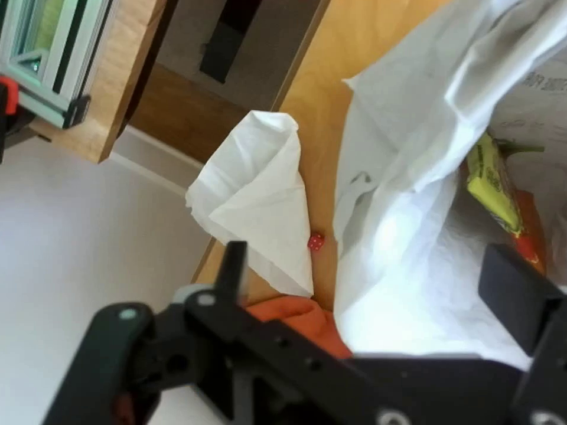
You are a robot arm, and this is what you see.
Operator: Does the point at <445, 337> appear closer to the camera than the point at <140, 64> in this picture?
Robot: yes
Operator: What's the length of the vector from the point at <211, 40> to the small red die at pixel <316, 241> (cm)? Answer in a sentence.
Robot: The point at <211, 40> and the small red die at pixel <316, 241> are 74.4cm apart.
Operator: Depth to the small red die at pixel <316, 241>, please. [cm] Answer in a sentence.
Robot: The distance from the camera to the small red die at pixel <316, 241> is 50.9cm.
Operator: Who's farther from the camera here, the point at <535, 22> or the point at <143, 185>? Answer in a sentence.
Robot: Seen from the camera, of the point at <535, 22> and the point at <143, 185> the further one is the point at <143, 185>.
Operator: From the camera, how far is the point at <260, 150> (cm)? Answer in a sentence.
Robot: The photo places the point at <260, 150> at a depth of 47.5cm.
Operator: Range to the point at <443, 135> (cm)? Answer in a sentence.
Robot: The depth of the point at <443, 135> is 15.8cm.
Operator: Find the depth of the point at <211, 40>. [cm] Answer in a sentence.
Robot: In this image, the depth of the point at <211, 40> is roughly 105.7cm.
